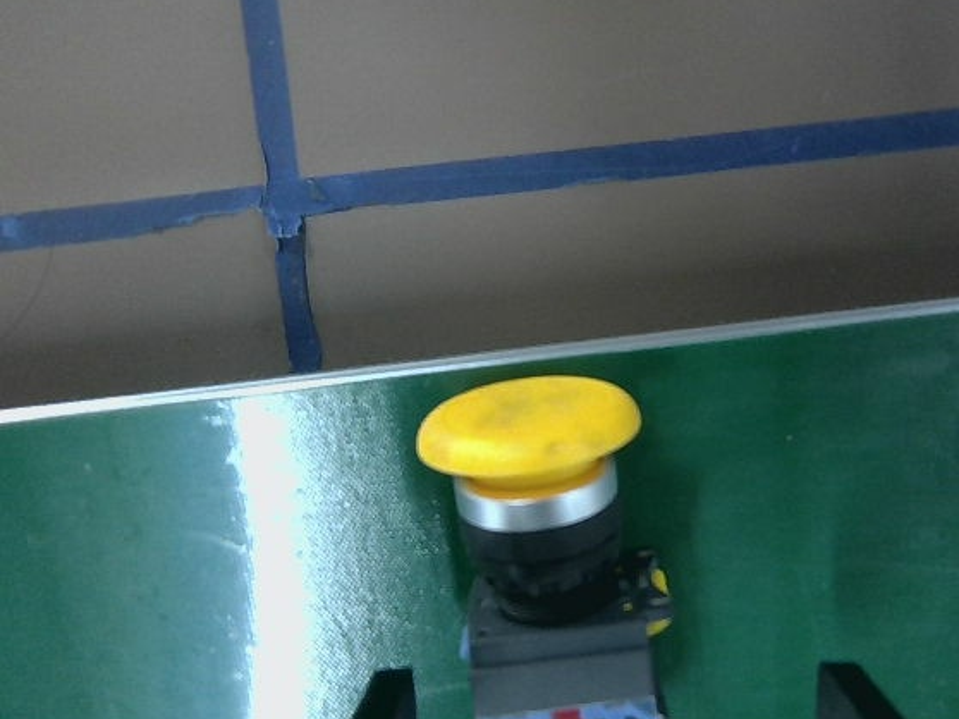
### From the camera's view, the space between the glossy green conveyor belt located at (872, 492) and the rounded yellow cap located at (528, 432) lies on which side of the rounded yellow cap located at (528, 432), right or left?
Right

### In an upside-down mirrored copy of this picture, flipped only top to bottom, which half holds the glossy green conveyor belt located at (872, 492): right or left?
Right

